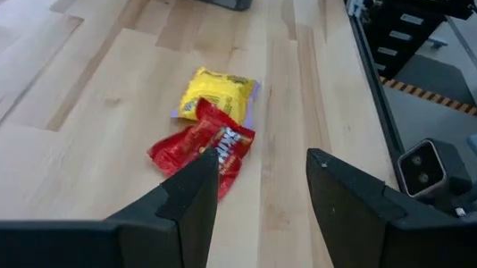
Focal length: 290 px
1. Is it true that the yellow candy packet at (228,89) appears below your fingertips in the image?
Nope
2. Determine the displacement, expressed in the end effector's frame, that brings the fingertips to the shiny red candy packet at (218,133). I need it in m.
Left: 0.027 m / down: 0.050 m / forward: 0.133 m
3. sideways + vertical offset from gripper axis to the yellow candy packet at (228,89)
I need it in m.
Left: 0.020 m / down: 0.025 m
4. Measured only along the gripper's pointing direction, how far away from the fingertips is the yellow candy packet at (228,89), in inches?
Roughly 7.2 in
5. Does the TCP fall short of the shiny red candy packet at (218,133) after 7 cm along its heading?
Yep
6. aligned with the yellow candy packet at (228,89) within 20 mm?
Nope
